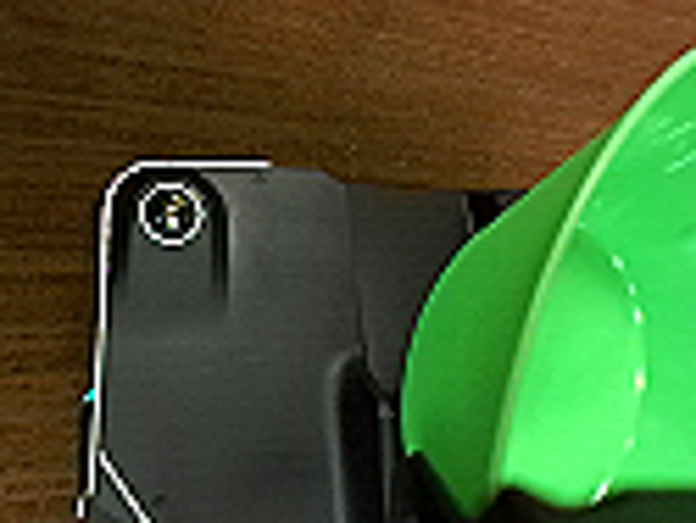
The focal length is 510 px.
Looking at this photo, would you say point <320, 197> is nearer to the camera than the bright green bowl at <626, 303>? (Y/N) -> N
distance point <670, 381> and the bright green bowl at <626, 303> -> around 30 millimetres
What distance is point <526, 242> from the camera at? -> around 115 millimetres
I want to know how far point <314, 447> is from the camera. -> around 435 millimetres
